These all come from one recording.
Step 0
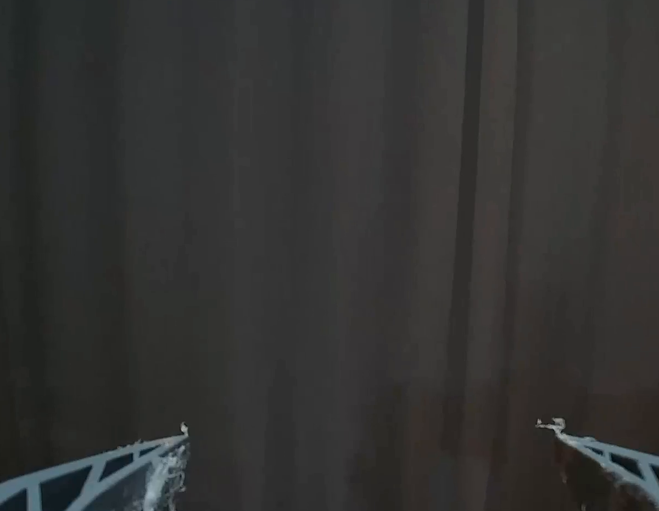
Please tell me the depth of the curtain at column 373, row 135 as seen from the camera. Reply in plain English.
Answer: Close to 1.038 meters.
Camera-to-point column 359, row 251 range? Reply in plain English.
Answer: It's about 1.063 meters away.
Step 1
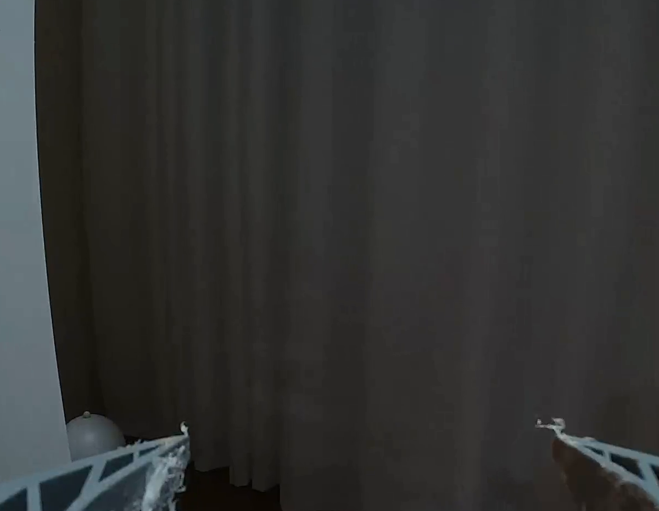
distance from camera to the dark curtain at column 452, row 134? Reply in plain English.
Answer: I'd say 1.106 meters.
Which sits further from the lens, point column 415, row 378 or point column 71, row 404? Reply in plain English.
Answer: Farther: point column 71, row 404
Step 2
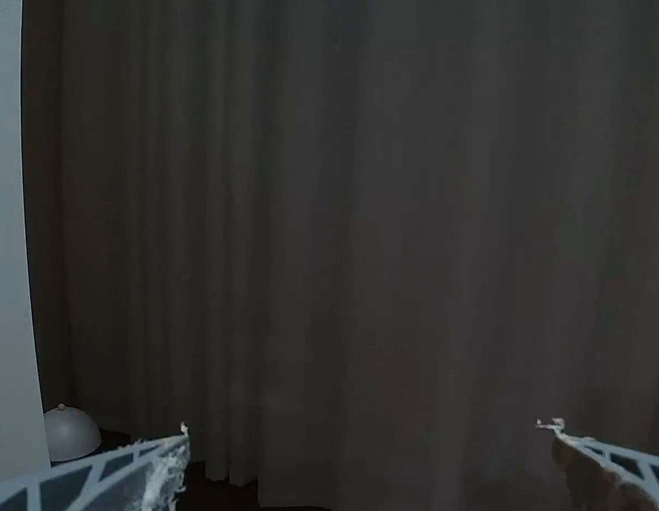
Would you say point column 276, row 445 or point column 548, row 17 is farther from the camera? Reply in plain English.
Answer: Point column 276, row 445 is further away.
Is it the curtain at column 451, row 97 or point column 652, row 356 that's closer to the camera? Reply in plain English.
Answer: Point column 652, row 356 is the nearer one.
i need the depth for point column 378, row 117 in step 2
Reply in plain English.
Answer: 1.165 meters or so.
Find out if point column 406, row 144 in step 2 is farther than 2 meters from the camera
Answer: no
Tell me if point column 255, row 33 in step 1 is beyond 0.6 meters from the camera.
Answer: yes
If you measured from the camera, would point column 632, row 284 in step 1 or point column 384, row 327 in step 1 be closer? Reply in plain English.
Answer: Point column 632, row 284 in step 1 is closer to the camera.
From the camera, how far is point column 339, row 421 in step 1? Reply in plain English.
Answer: Somewhere near 1.347 meters.
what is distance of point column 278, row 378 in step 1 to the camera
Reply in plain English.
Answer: Roughly 1.424 meters.
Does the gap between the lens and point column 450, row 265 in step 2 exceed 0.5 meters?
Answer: yes
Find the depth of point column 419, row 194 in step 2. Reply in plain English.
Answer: About 1.142 meters from the camera.
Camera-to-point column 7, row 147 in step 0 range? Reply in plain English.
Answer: 1.189 meters.
